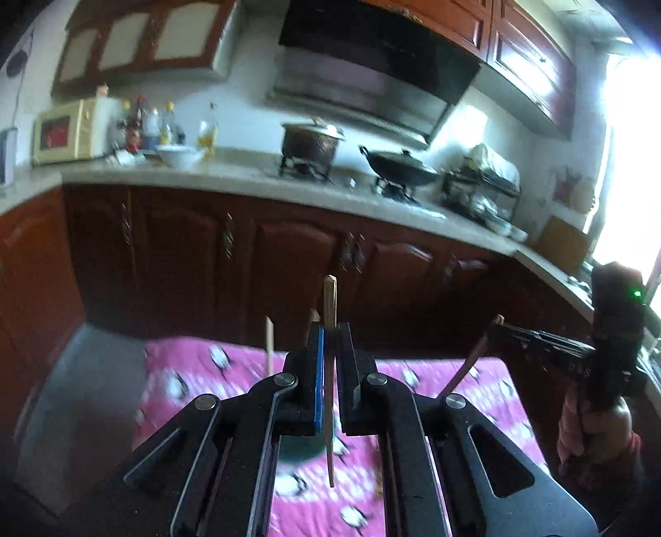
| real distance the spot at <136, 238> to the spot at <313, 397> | 92.6 cm |
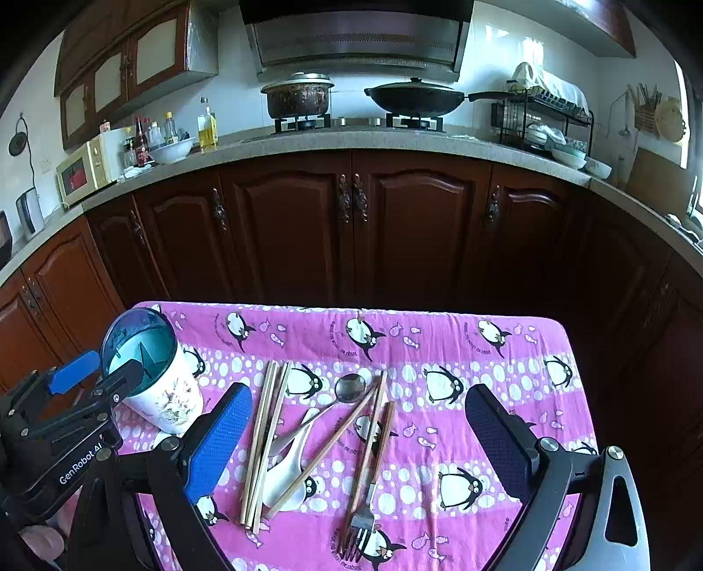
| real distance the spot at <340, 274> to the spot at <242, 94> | 101.1 cm |
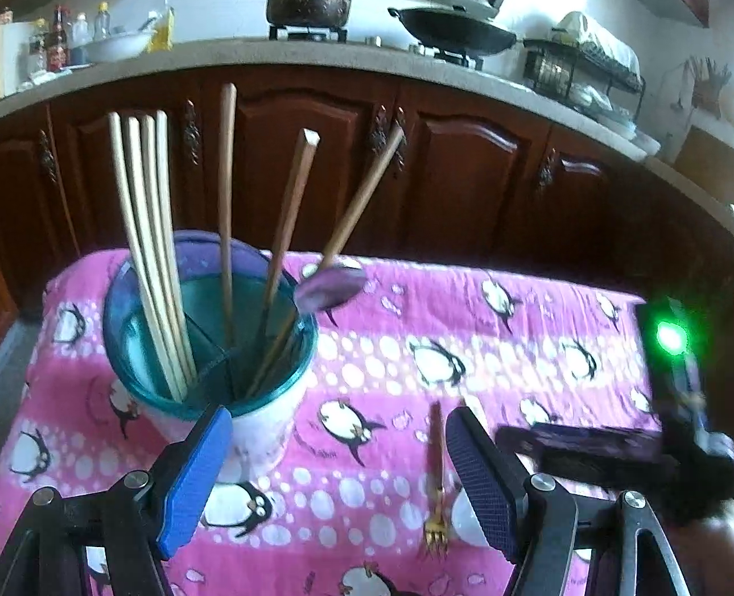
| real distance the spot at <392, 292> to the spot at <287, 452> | 18.4 cm |
